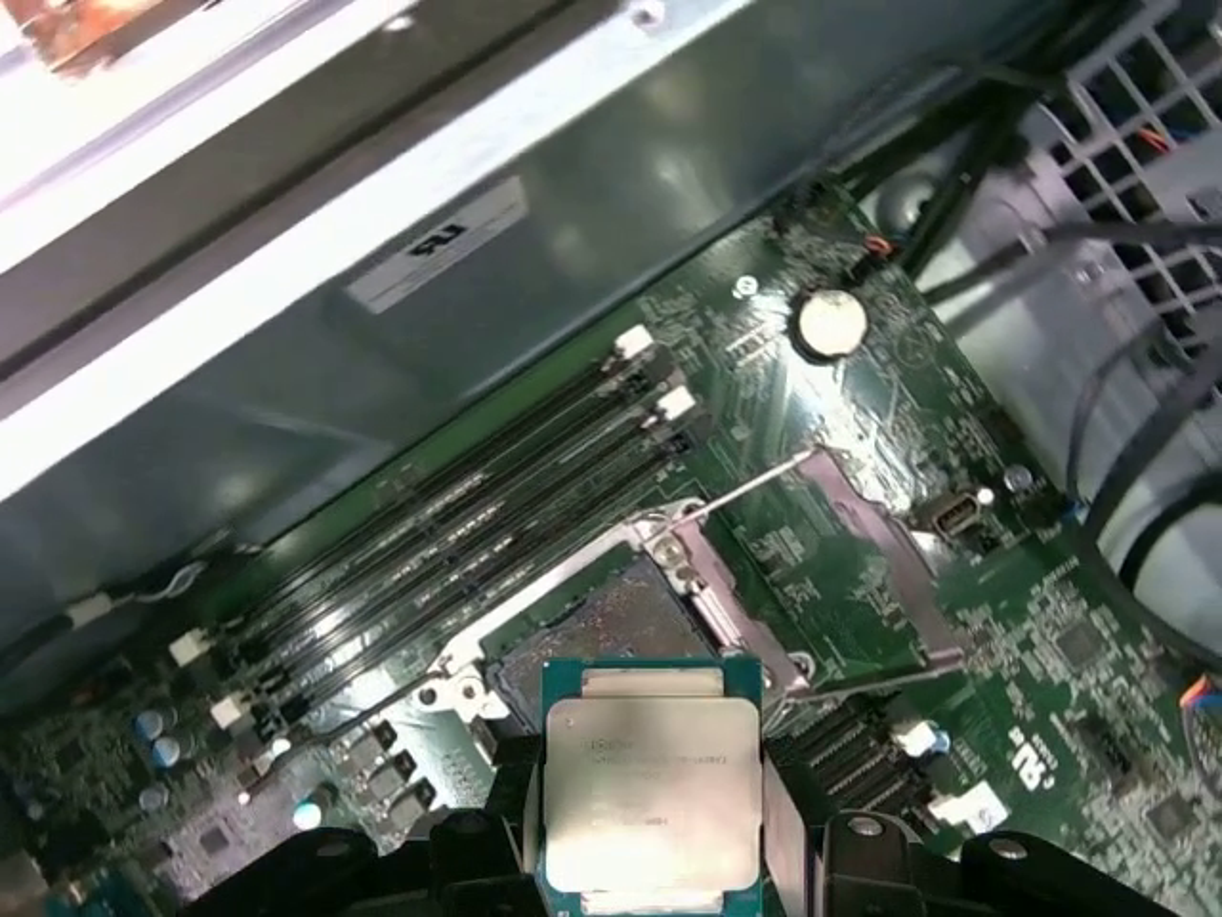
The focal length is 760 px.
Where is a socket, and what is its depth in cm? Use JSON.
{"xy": [617, 637], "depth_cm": 22.0}
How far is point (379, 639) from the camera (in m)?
0.22
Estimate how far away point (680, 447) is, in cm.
22.2
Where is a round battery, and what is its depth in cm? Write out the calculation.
Location: (831, 321)
Opposite edges: (793, 325), (867, 325)
Size in the image = 867 - 793 = 74 px
Actual size ≈ 2.2 cm
Distance from the camera = focal length · actual size / size in the image = 760 · 2.2 / 74 = 22.6 cm
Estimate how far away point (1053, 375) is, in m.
0.24
